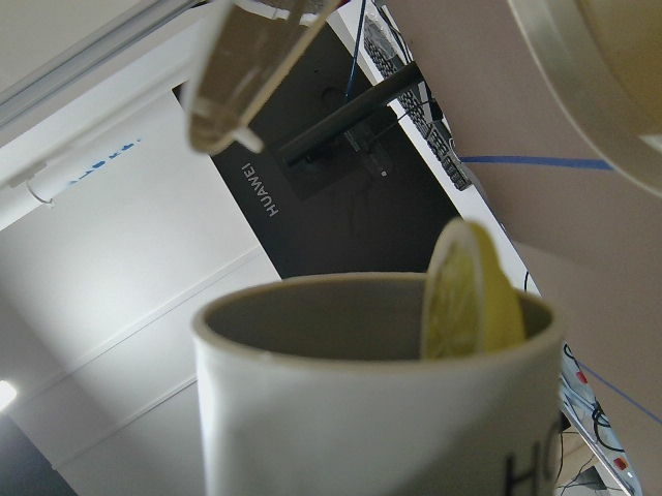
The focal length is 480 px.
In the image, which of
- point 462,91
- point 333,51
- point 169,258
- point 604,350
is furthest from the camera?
point 169,258

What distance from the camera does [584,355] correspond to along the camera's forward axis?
750mm

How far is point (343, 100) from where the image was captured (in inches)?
33.78

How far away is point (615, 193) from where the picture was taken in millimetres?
422

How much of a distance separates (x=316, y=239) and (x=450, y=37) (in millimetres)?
394

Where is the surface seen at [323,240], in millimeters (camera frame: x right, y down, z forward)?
(-16, -11, 818)

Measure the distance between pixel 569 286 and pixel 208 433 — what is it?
0.646m

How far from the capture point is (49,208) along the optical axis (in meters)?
2.563

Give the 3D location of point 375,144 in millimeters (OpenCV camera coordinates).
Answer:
(76, -180, 839)

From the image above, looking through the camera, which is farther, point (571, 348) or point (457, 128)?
point (571, 348)

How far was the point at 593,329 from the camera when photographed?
25.71 inches

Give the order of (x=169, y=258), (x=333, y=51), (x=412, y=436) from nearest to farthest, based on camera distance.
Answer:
(x=412, y=436) < (x=333, y=51) < (x=169, y=258)

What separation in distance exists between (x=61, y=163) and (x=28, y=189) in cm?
18.6

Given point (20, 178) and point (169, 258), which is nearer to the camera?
point (20, 178)

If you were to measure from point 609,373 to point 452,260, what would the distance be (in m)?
0.702

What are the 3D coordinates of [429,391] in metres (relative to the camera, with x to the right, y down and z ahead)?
(0.015, 0.023, 0.076)

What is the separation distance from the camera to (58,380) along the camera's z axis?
274.8cm

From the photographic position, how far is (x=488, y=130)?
586 millimetres

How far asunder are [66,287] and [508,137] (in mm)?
2712

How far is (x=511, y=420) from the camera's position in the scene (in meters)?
0.082

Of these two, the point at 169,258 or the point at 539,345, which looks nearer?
the point at 539,345

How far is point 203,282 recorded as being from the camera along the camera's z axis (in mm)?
2679
